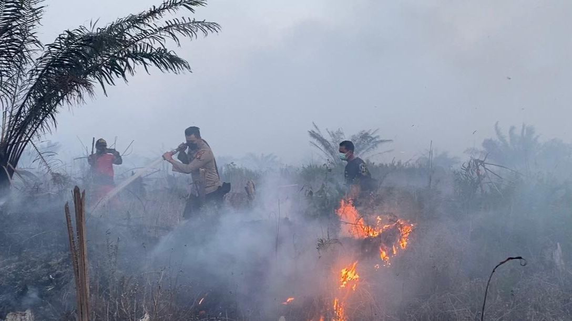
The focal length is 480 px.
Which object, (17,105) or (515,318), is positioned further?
(17,105)

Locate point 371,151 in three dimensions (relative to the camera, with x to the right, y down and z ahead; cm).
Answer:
(298, -30, 1689)

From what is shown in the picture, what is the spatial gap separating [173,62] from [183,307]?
335 cm

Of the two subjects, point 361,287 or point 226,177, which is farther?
point 226,177

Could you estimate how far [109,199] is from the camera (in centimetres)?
819

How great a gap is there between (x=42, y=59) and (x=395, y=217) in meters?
5.48

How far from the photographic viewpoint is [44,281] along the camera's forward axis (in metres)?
5.89

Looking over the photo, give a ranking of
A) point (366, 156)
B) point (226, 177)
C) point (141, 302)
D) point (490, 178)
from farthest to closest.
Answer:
point (366, 156), point (226, 177), point (490, 178), point (141, 302)

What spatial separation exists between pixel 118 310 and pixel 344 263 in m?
3.02

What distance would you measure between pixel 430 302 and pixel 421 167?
8.32 m

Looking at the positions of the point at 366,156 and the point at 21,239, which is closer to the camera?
the point at 21,239

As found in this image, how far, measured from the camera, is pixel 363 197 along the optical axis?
800 cm

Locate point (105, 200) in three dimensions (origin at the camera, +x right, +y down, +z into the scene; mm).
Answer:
(-3025, 674, 8102)

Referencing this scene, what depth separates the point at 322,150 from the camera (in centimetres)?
1373

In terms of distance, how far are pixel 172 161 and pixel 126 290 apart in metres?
2.75

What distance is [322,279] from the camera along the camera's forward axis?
21.2 feet

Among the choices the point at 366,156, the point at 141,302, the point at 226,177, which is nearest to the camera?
the point at 141,302

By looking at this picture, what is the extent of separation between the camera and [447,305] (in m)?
5.88

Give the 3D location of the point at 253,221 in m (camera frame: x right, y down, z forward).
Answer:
(-0.54, 1.02, 8.09)

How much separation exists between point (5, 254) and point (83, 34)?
3037 millimetres

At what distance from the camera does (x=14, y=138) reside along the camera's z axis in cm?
671

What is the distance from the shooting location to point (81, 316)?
2.88 meters

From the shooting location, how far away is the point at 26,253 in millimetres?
6367
